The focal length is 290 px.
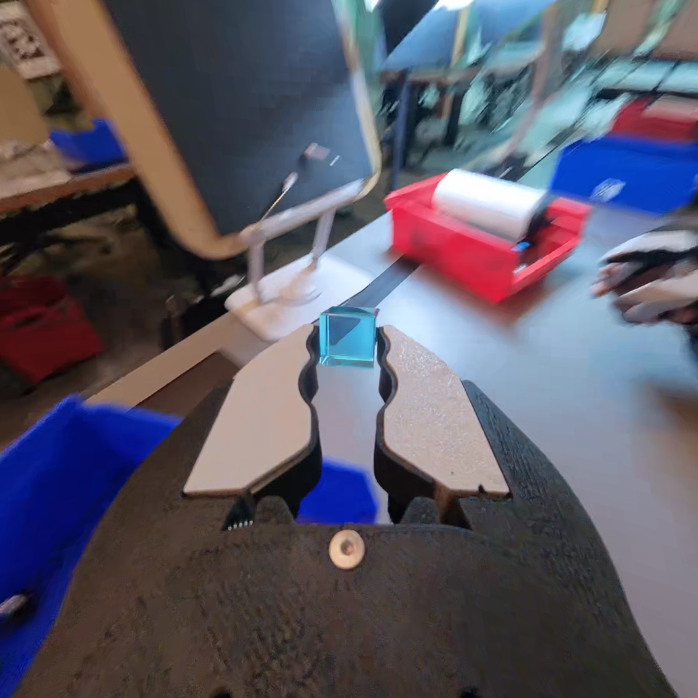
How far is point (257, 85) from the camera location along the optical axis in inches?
13.22

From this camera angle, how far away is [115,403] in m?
0.384

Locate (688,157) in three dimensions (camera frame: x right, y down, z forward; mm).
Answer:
(863, -486, 745)

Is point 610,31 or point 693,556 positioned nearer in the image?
point 693,556

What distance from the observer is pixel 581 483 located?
0.301m

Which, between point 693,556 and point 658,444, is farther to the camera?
point 658,444

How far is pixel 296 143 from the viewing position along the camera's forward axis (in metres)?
0.379

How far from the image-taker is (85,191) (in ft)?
3.724

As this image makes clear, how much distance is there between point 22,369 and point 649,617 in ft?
6.259

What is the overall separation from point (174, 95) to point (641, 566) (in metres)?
0.611

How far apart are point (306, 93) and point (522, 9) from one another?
0.406 m

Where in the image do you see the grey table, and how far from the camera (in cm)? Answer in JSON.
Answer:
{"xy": [528, 396], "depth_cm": 37.5}

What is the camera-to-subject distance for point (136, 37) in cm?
26.2

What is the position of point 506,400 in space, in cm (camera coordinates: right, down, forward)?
(20.0, 6.6, 37.2)

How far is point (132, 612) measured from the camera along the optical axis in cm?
4.3

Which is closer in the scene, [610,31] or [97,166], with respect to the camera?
[97,166]

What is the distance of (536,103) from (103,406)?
126.2cm

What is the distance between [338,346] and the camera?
13.3cm
